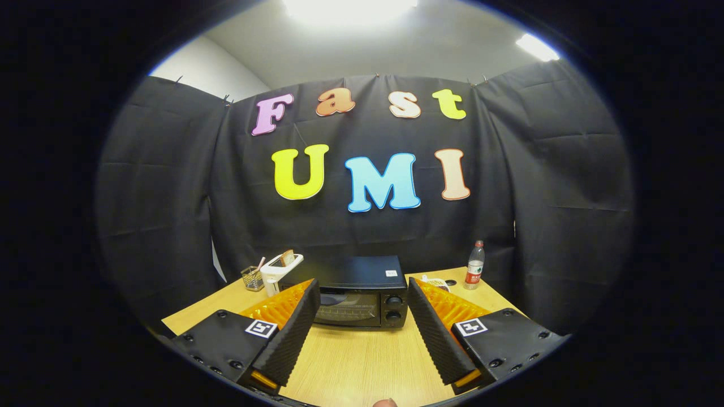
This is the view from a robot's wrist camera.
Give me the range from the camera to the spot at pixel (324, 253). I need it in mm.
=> It's about 864 millimetres away.
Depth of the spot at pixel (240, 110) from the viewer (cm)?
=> Approximately 85.2 centimetres.
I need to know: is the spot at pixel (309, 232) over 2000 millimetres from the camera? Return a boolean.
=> false
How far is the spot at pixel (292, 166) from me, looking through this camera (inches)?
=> I'd estimate 34.2 inches.
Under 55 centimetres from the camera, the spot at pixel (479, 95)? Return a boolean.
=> false
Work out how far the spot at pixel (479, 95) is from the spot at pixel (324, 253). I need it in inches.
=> That's roughly 58.5 inches.
